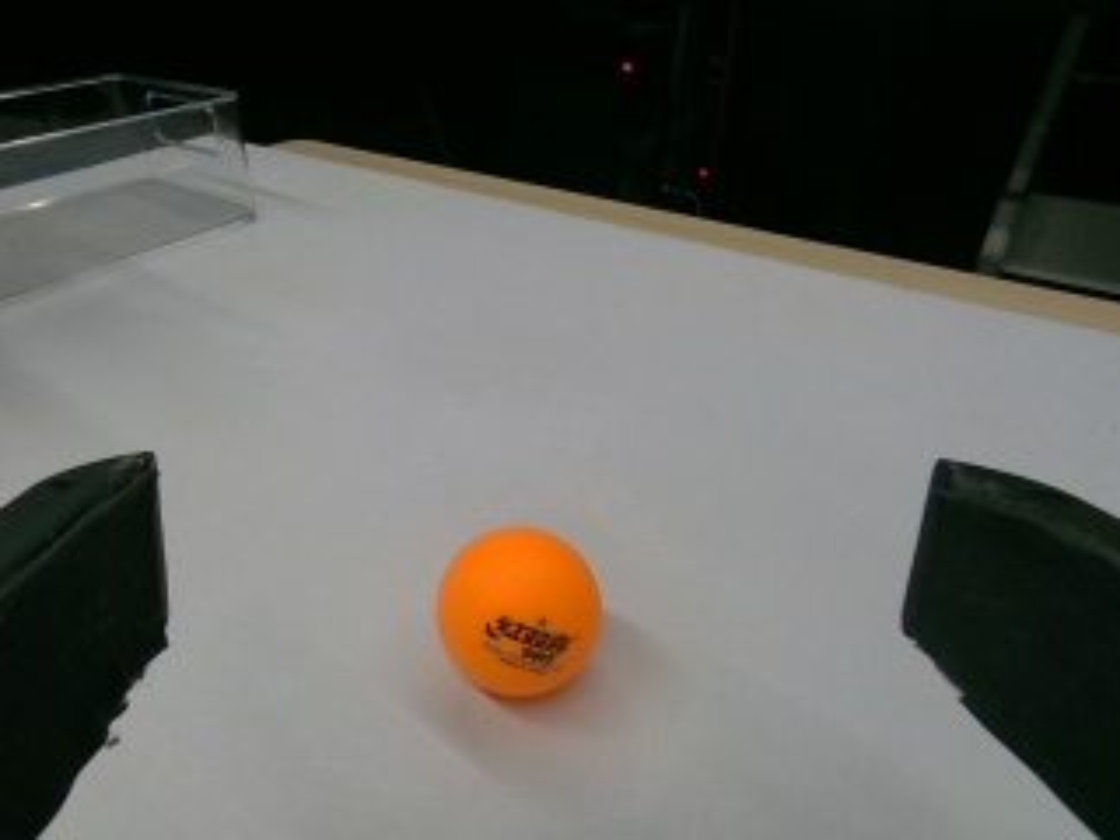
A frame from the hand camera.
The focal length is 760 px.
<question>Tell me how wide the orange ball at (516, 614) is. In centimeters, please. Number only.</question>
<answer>3.8</answer>
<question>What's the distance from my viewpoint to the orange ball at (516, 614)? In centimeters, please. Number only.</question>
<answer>16.8</answer>
